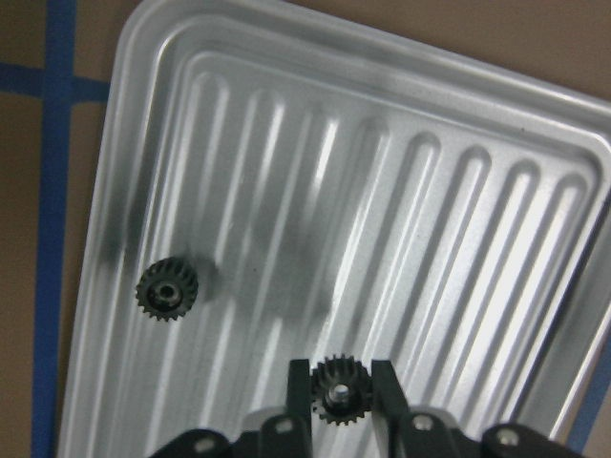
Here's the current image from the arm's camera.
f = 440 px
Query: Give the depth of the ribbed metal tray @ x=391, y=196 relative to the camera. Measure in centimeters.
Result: That's 17.0 centimeters.
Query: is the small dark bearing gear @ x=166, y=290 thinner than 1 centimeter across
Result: no
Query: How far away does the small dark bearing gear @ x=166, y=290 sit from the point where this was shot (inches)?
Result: It's about 6.5 inches away.
